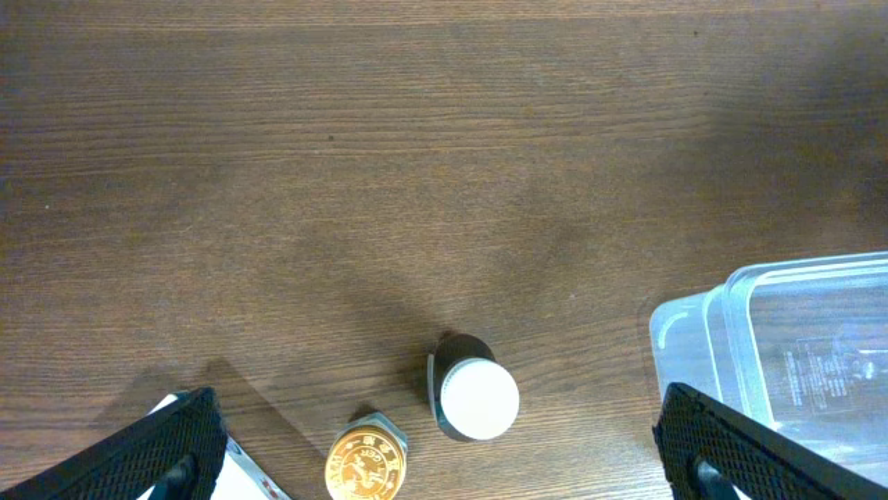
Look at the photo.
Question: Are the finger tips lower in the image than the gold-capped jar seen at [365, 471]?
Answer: No

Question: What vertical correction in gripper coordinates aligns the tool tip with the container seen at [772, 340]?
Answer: 11.7 cm down

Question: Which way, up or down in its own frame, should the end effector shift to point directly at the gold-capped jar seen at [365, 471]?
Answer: Down

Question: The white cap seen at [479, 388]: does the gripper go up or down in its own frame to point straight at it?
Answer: Down

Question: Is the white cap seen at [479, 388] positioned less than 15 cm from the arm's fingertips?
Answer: Yes

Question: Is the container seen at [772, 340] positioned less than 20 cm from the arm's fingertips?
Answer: No

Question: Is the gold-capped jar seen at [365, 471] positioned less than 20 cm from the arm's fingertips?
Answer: Yes

